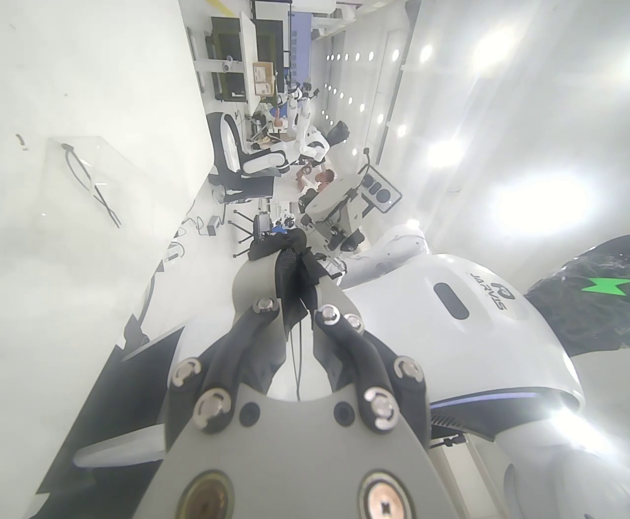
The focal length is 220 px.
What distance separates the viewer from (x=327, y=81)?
590.0 centimetres

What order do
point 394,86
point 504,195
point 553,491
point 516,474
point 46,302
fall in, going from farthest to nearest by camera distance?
point 394,86
point 504,195
point 516,474
point 553,491
point 46,302

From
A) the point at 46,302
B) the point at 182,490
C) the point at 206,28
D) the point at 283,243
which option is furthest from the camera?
the point at 206,28

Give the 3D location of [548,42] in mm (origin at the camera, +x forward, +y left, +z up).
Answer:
(2637, -2954, 2595)

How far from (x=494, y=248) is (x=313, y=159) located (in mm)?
3351

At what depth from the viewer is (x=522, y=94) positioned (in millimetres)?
2952

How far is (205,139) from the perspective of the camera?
0.624 m

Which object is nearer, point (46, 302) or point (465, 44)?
point (46, 302)

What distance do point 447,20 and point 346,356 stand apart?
6081mm

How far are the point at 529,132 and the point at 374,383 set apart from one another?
14.613 feet

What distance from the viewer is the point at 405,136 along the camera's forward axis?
4.934 m

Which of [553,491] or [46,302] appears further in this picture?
[553,491]

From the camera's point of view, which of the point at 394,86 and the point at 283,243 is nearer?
the point at 283,243

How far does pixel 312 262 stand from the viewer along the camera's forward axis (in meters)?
0.127

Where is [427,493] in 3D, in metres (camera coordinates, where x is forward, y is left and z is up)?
(0.048, -0.027, -0.051)

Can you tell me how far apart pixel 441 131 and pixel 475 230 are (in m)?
1.962

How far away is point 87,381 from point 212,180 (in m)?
2.576

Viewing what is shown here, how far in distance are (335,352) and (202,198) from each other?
8.487 feet

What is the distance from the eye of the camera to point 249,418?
0.059 metres

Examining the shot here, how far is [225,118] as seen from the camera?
2.242 meters

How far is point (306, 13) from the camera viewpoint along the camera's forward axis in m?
4.857

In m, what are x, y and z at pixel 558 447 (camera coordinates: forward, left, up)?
(0.270, -0.315, -0.235)

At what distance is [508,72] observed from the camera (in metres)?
3.079
